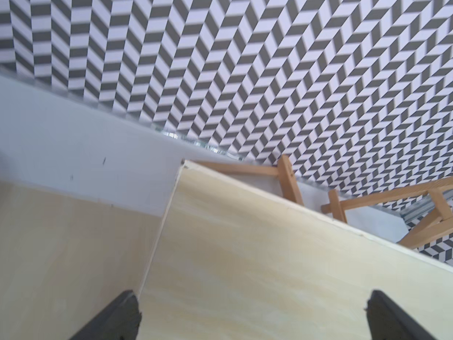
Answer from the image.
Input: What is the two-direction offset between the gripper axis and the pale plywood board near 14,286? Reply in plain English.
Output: It's 0.243 m left and 0.158 m down in the gripper's frame.
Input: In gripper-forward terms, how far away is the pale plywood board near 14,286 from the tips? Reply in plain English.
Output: 0.117 m in the pointing direction.
